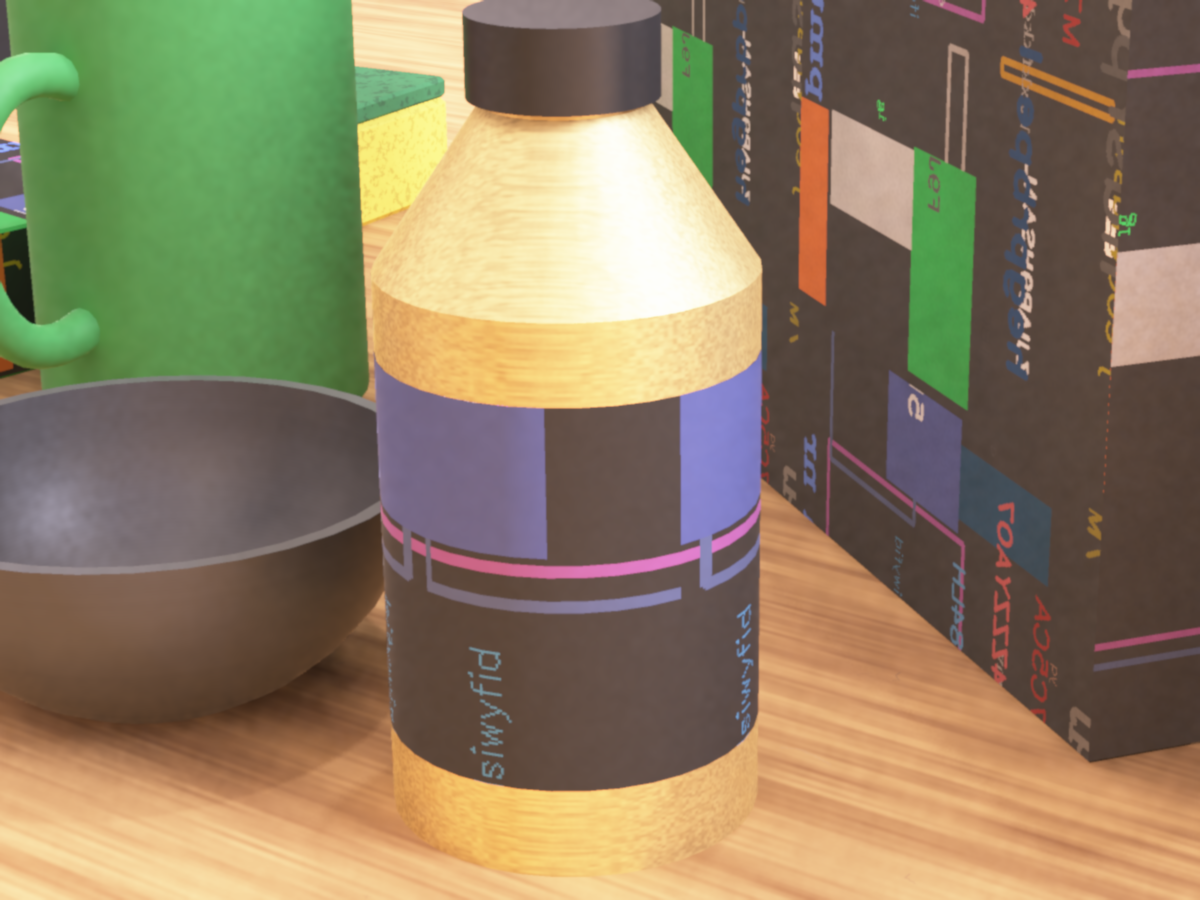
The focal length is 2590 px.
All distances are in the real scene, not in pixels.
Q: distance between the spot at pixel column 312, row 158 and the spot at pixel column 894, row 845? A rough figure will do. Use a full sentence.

In the real scene, the spot at pixel column 312, row 158 and the spot at pixel column 894, row 845 are separated by 25 centimeters, point to point.

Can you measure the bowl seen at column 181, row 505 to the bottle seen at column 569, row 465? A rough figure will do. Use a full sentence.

Taking depth into account, the bowl seen at column 181, row 505 and the bottle seen at column 569, row 465 are 15 centimeters apart.

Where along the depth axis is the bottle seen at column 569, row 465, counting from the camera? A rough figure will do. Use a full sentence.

The distance between the lens and the bottle seen at column 569, row 465 is 38 centimeters.

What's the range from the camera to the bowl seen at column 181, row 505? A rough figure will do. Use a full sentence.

The depth of the bowl seen at column 181, row 505 is 51 centimeters.

